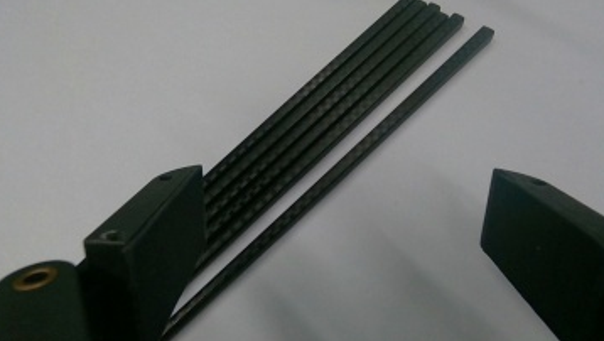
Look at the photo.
In three-dimensional space, how far apart are pixel (383, 213) and pixel (231, 142)? No need to be exact.

7 cm.

How far back from the lens is pixel (36, 117)? No need to be exact.

17 cm.

Say how much deeper pixel (231, 142) sits than pixel (383, 213). No need to be exact.

2 cm.

Need depth of pixel (355, 294) from the camera. No need to be exact.

12 cm.

